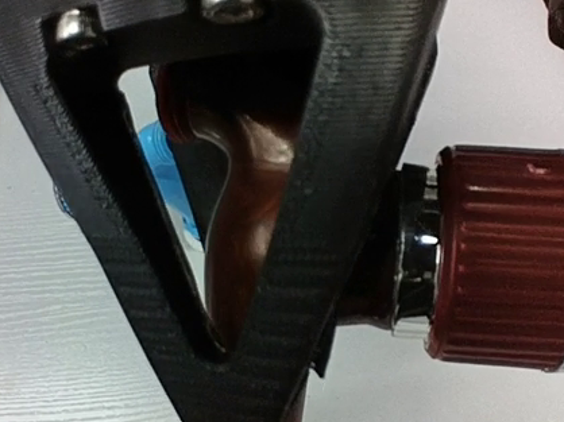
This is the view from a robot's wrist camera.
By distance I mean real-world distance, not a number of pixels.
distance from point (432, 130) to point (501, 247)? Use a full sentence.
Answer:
The actual distance between point (432, 130) and point (501, 247) is close to 35.7 centimetres.
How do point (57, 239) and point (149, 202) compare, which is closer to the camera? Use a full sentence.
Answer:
Of point (57, 239) and point (149, 202), the camera is closer to point (149, 202).
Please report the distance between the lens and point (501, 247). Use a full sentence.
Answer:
In this image, the depth of point (501, 247) is roughly 6.2 centimetres.
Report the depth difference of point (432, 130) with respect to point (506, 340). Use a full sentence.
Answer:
With point (506, 340) set to zero depth, point (432, 130) sits at 33.1 centimetres.
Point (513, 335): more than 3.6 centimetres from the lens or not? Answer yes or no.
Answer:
Yes
